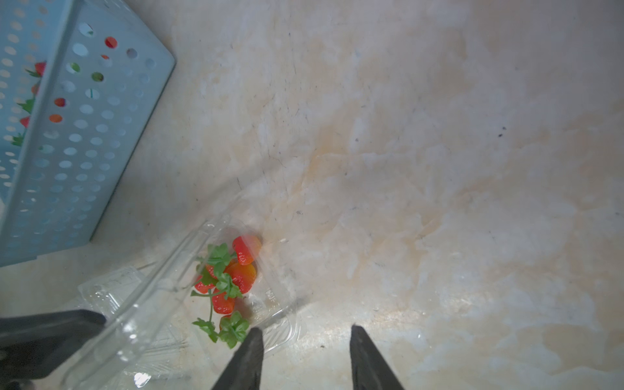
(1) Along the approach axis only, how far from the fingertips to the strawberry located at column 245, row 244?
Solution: 3.6 in.
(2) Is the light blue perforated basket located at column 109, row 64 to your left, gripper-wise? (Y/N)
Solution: Y.
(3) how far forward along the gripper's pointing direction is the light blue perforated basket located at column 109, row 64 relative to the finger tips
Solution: 5.6 in.
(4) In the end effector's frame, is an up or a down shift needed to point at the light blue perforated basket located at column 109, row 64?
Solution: Up.
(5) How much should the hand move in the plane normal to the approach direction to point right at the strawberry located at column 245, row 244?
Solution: Left 2.2 in and down 1.1 in.
